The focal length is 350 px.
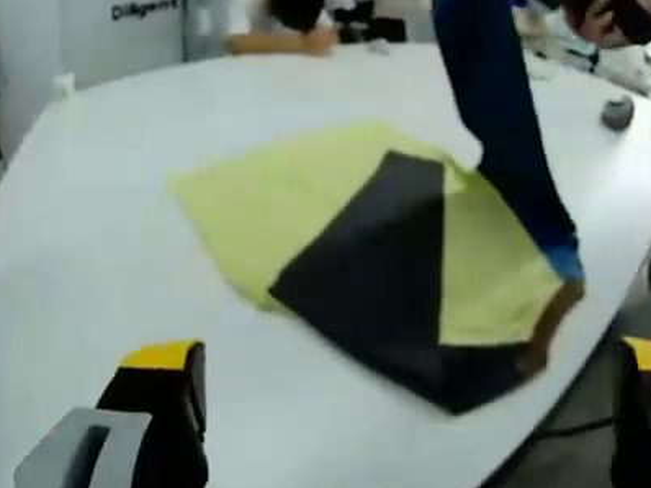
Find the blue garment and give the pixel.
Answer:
[501,87]

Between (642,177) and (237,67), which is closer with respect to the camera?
(642,177)

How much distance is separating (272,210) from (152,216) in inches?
5.87

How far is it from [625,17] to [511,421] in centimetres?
34.5

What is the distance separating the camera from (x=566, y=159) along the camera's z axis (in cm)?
51.6

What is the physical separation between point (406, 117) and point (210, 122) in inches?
14.67

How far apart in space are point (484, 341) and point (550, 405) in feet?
0.26

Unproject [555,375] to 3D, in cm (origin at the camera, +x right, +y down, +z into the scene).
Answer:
(17.7, 11.6, 22.5)

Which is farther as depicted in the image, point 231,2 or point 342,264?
point 231,2

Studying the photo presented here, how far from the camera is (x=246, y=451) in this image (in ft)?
0.66

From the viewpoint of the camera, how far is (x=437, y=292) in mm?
298

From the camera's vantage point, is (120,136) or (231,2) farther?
(231,2)

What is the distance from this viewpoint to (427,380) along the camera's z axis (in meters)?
0.23

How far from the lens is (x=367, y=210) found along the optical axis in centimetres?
38.9

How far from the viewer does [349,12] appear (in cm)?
224.7

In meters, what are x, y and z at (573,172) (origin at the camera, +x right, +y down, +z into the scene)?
(0.419, -0.114, 0.476)

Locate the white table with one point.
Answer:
(92, 228)

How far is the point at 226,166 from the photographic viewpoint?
0.47 metres

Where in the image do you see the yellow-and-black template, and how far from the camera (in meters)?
(386,251), 0.341 meters

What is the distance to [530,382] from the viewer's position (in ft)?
0.74
